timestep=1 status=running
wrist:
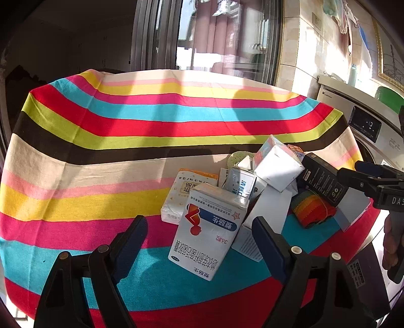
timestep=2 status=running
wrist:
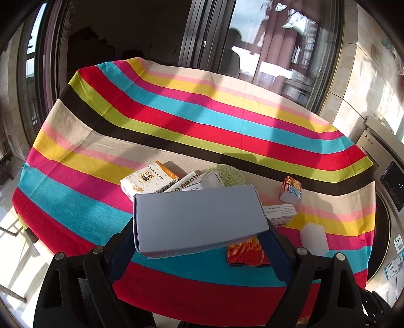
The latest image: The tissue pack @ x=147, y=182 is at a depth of 213 millimetres.
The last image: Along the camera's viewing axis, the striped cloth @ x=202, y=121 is 436 millimetres out.
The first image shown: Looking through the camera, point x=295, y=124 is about 456 millimetres away.
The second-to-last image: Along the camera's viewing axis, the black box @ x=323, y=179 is 165 millimetres out.
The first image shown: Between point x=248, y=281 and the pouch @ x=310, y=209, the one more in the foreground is point x=248, y=281.
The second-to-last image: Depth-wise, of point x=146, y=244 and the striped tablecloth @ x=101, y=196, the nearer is point x=146, y=244.
